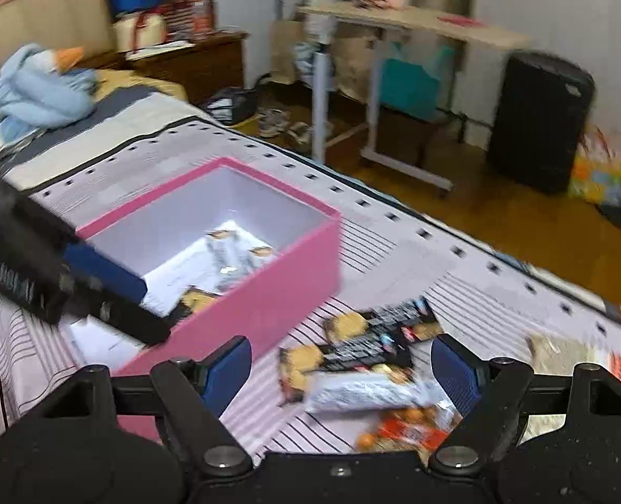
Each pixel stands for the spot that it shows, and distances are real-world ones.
Calculate the distance from the point at (338, 85) to the point at (68, 136). 119.9 cm
How far apart are the point at (110, 351) and the point at (315, 283) in real space, point to point? 24.8 cm
Distance of the point at (110, 351) from the lens? 40.0 cm
